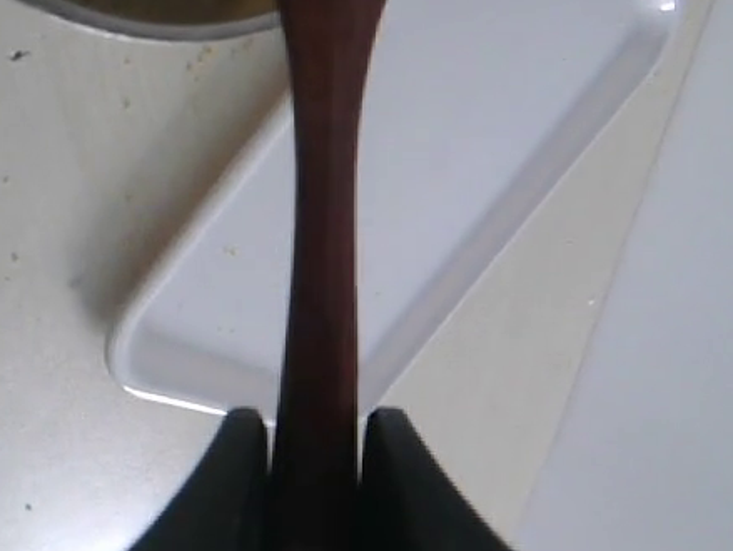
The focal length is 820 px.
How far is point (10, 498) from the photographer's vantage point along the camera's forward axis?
275mm

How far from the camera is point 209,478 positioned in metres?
0.093

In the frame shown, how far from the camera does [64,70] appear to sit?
0.195 meters

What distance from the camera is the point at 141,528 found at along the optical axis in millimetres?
345

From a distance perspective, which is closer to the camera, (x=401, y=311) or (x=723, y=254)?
(x=401, y=311)

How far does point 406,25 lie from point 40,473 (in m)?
0.195

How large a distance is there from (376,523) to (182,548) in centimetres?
2.5

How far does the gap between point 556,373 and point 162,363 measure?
398 millimetres

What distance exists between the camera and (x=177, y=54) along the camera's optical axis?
0.216 metres

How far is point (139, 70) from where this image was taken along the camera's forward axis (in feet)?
0.691

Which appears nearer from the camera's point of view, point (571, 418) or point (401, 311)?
point (401, 311)

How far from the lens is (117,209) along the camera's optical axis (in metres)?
0.233

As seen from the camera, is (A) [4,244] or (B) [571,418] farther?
(B) [571,418]

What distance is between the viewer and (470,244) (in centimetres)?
39.6

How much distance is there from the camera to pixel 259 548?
9.6cm

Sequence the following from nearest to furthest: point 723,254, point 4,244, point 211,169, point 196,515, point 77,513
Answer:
1. point 196,515
2. point 4,244
3. point 211,169
4. point 77,513
5. point 723,254

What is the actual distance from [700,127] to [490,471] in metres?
0.310

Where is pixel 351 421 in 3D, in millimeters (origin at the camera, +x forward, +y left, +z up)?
(106, 2, -19)

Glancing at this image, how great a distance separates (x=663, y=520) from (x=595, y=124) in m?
0.391

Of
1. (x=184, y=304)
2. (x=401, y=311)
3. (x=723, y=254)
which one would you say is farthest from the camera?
(x=723, y=254)

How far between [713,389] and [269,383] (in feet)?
1.123

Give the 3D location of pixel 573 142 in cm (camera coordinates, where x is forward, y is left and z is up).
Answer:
(39.7, -9.8, 6.3)

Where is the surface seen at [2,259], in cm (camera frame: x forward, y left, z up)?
(21.5, 9.7, 0.4)
